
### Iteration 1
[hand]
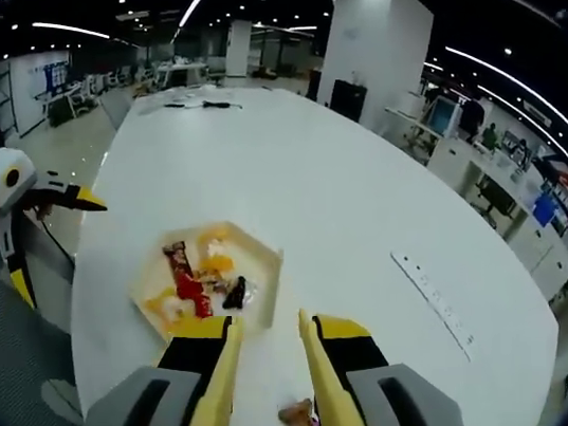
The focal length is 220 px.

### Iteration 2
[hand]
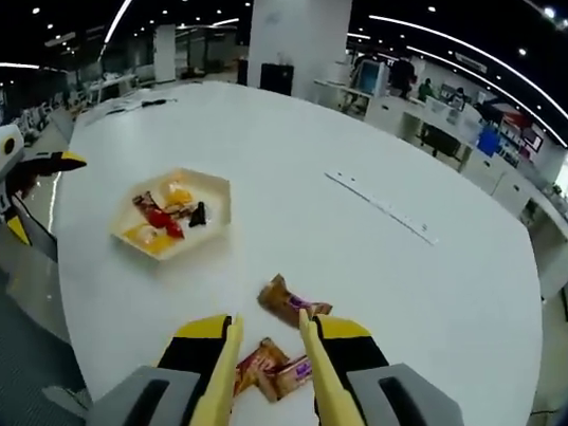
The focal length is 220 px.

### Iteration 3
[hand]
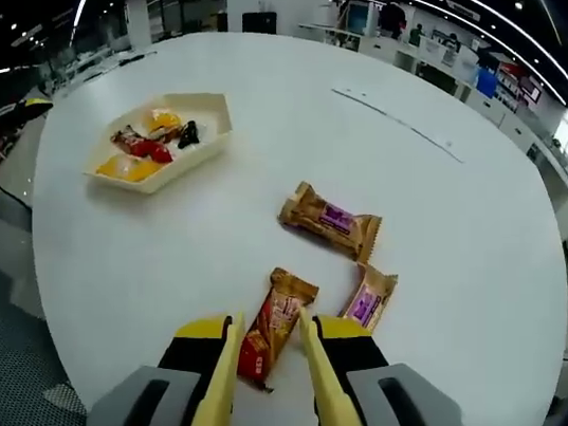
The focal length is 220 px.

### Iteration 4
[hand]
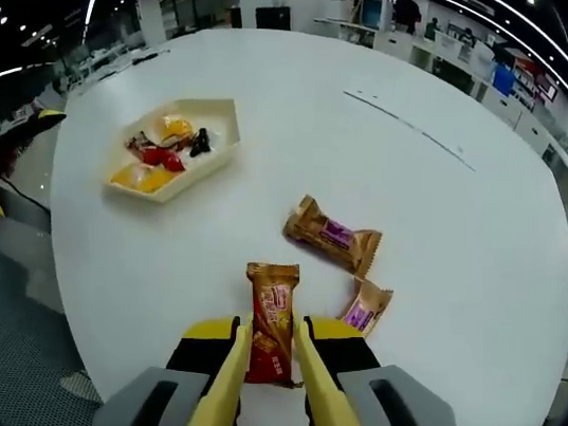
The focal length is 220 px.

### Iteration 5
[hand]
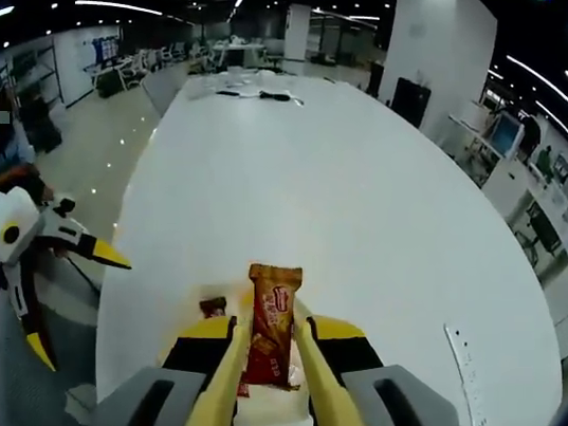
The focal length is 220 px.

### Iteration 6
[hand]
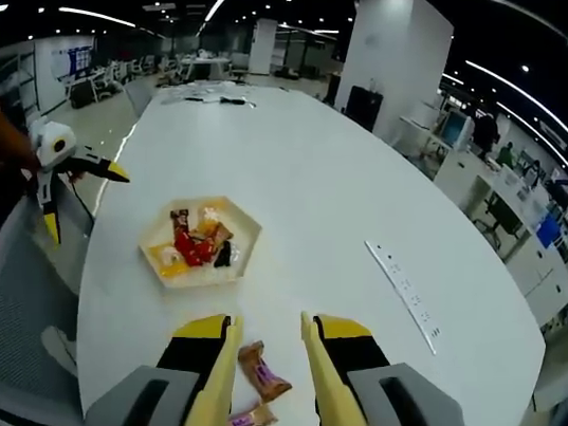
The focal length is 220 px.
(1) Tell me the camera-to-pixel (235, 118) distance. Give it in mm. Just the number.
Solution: 921
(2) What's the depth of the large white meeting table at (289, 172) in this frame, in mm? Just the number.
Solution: 636
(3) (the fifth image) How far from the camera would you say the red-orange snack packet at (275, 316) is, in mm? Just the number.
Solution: 123
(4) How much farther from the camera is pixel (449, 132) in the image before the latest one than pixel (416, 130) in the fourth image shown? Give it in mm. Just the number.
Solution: 1635
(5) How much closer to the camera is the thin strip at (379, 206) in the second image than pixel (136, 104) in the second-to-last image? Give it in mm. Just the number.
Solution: 3045
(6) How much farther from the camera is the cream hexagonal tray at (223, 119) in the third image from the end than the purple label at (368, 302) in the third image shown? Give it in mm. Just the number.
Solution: 171
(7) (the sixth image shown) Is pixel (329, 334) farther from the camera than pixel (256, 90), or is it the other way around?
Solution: pixel (256, 90)
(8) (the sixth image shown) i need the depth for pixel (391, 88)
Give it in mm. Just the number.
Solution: 2223
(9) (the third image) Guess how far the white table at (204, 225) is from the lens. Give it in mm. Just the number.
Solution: 191
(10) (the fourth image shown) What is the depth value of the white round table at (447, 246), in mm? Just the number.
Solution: 200
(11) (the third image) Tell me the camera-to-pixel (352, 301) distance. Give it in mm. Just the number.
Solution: 141
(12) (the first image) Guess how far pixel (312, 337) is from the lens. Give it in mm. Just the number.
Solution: 79
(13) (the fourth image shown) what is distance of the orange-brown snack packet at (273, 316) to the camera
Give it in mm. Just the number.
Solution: 127
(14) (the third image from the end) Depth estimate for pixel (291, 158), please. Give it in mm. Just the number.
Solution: 271
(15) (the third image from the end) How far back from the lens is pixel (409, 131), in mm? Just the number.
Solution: 326
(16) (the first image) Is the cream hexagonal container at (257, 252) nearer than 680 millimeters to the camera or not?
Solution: yes
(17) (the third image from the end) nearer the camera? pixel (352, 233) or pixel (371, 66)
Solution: pixel (352, 233)
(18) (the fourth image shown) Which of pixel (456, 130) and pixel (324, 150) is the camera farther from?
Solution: pixel (456, 130)
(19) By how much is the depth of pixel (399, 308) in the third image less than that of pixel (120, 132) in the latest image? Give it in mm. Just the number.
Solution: 2578
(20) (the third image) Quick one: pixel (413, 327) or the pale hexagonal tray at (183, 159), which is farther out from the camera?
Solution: pale hexagonal tray at (183, 159)
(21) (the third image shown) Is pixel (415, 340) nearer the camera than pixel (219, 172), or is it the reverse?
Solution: pixel (415, 340)
